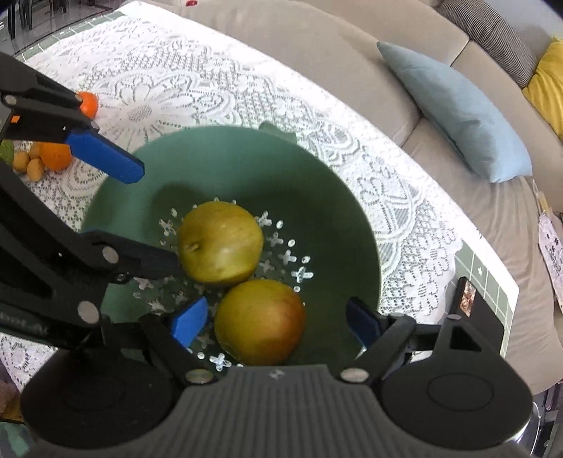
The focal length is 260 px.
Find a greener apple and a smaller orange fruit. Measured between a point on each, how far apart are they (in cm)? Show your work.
Greener apple: pixel (219, 243), depth ≈ 17.0 cm
Smaller orange fruit: pixel (88, 104), depth ≈ 22.8 cm
Offset in the image plane ≈ 25.3 cm
Depth offset = 22.8 - 17.0 = 5.8 cm
Straight-line distance = √(offset in the image plane² + depth offset²) = √(25.3² + 5.8²) = 26.0 cm
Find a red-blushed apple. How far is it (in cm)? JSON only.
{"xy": [260, 322], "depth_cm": 15.8}
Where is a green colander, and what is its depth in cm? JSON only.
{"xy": [316, 182], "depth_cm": 20.6}
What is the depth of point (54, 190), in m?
0.20
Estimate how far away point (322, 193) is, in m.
0.21
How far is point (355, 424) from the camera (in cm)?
3.9
